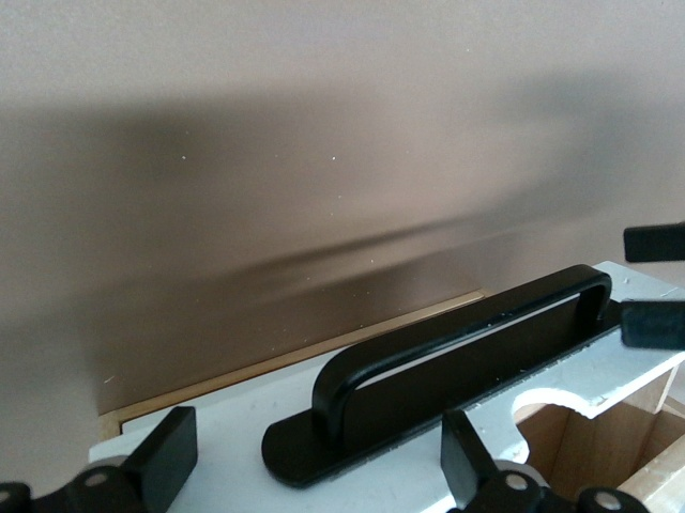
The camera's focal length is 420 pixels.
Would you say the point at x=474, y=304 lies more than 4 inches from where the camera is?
Yes.

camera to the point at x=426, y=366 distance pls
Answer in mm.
185 millimetres.

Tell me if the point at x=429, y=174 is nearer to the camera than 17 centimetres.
No.

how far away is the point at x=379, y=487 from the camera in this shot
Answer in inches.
5.7 inches.

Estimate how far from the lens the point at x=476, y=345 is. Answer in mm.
195 millimetres.

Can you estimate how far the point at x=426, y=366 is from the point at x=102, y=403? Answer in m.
0.216 metres.

